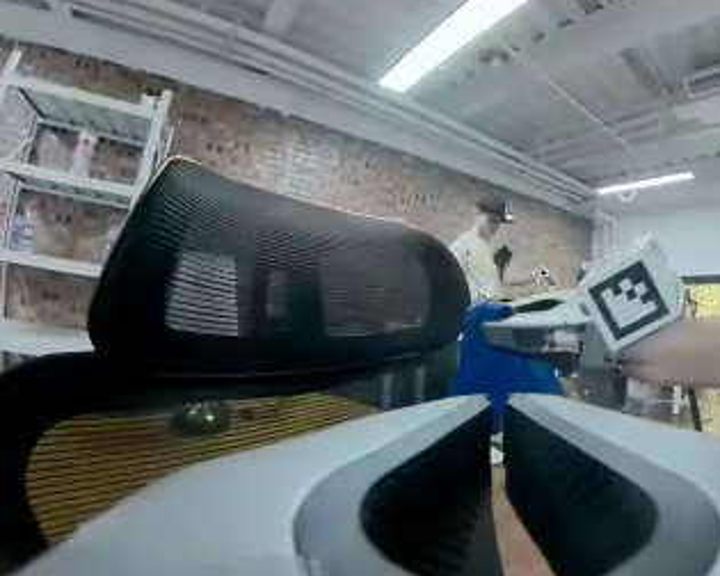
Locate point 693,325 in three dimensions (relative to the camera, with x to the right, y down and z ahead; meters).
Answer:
(0.265, 0.045, 0.199)

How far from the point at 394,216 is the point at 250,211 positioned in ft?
10.056

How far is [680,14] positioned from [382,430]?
249.7 cm

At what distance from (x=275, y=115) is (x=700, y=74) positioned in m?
3.487

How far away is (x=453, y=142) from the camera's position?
10.301 feet

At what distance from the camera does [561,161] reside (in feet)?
11.074

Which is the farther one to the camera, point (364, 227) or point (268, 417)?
point (268, 417)

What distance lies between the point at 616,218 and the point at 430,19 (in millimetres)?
3794

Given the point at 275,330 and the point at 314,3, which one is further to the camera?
the point at 314,3

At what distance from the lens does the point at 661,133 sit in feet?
7.702

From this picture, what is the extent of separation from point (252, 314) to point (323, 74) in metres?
2.766

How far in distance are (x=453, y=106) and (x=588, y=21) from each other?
1489mm

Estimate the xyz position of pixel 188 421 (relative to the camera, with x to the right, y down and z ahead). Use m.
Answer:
(-0.398, 0.304, 0.807)

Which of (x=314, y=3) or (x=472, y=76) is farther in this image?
(x=472, y=76)

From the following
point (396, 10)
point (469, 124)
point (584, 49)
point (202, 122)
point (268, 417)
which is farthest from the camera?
point (469, 124)

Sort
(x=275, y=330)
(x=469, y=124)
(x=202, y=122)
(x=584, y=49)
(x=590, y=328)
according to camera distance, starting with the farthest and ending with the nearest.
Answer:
(x=469, y=124)
(x=202, y=122)
(x=584, y=49)
(x=275, y=330)
(x=590, y=328)

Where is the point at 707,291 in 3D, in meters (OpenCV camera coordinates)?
(3.926, 0.230, 2.704)

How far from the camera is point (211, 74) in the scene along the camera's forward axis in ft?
8.037

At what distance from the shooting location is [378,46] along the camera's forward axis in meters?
2.391

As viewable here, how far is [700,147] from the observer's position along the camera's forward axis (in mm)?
2414

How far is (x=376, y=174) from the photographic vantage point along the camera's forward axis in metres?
3.155

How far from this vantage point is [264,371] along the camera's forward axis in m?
0.294

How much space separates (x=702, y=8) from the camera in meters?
0.860
